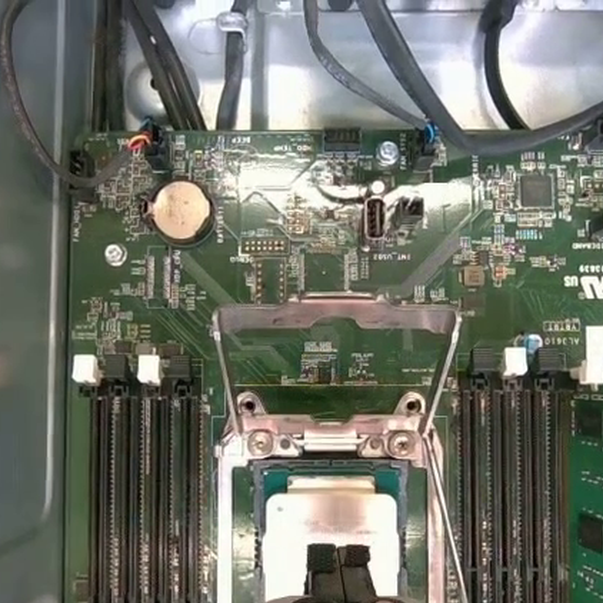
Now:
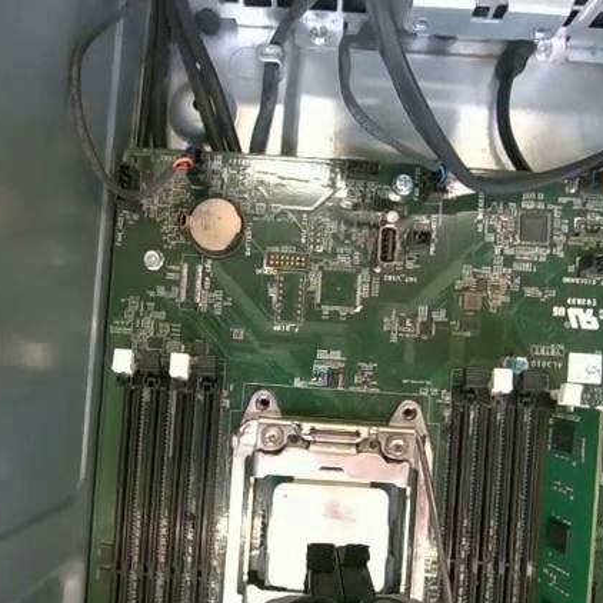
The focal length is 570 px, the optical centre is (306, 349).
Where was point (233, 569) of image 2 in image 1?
[226, 596]
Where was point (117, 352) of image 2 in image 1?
[78, 359]
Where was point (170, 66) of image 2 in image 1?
[124, 45]
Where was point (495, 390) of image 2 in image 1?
[507, 373]
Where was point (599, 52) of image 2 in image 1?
out of view
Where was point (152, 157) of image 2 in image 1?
[107, 142]
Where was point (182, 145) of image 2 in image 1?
[139, 125]
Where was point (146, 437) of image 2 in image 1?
[119, 454]
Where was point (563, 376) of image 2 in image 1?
[582, 353]
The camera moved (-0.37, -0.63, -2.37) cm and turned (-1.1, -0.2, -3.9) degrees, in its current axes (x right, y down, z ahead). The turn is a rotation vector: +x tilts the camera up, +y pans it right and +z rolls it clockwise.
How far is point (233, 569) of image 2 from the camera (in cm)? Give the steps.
Same point in image 1: (226, 596)
Lens distortion: small
Corrected for the turn = (226, 596) rotated by (1.1, 0.2, 3.9) degrees = (213, 577)
Shift in x = 213 - 233 = -20 px
Pixels from centre = 213 - 306 = -93 px
Depth = (focal length * move right - pixels from centre * move ahead) / shift = (570 * (-0.37) - (-93) * (-2.37)) / (-20) = (-210.9 - 220.41) / (-20) = -431.31 / (-20) = 21.6 cm
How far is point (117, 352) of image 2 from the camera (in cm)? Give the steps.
Same point in image 1: (78, 359)
Lens distortion: small
Corrected for the turn = (78, 359) rotated by (1.1, 0.2, 3.9) degrees = (80, 333)
Shift in x = 80 - 117 = -37 px
Pixels from centre = 80 - 306 = -226 px
Depth = (focal length * move right - pixels from centre * move ahead) / shift = (570 * (-0.37) - (-226) * (-2.37)) / (-37) = (-210.9 - 535.62) / (-37) = -746.52 / (-37) = 20.2 cm
